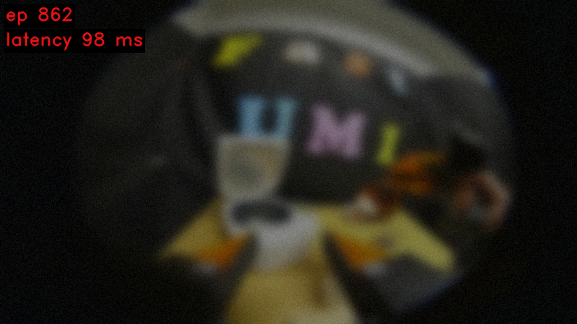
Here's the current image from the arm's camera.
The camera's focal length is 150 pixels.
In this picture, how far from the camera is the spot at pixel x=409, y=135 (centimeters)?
83.0 centimetres
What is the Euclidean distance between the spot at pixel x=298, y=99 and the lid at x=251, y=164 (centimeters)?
52.2 centimetres
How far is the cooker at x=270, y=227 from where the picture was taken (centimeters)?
32.6 centimetres
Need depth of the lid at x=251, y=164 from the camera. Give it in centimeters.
47.4 centimetres
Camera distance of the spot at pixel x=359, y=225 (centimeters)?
59.6 centimetres
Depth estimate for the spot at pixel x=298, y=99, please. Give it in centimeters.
75.8 centimetres
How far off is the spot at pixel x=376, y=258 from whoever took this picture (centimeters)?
7.2 centimetres
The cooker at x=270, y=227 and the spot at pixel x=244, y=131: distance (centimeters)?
60.3 centimetres
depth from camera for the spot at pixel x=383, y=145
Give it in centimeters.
81.8 centimetres
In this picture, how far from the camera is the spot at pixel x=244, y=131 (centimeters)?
76.1 centimetres
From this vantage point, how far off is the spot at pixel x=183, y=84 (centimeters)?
64.2 centimetres
